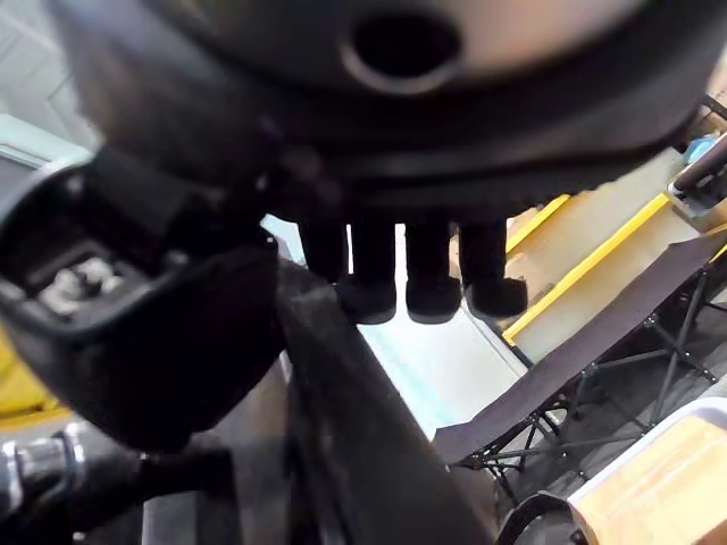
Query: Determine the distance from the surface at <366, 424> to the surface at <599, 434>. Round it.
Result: 180 cm.
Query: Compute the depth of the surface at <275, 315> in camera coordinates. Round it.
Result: 8 cm.
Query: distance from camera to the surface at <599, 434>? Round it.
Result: 145 cm.
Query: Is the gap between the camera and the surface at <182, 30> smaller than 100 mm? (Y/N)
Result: Y.
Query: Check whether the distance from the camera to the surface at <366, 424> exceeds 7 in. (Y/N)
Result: N.
